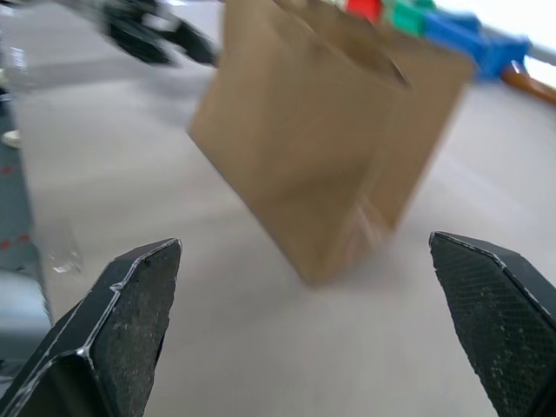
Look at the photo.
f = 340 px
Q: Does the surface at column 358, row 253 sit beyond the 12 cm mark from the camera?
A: yep
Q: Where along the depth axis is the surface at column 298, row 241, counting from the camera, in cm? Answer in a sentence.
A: Looking through the camera, the surface at column 298, row 241 is about 22.9 cm away.
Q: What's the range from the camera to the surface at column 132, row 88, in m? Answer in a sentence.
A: In camera coordinates, the surface at column 132, row 88 has a depth of 0.379 m.
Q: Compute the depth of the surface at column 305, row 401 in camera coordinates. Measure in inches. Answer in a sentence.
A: From the lens, the surface at column 305, row 401 is about 6.3 in away.
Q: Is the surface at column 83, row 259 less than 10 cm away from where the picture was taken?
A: nope
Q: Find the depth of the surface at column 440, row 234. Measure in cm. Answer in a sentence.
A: In this image, the depth of the surface at column 440, row 234 is roughly 9.7 cm.
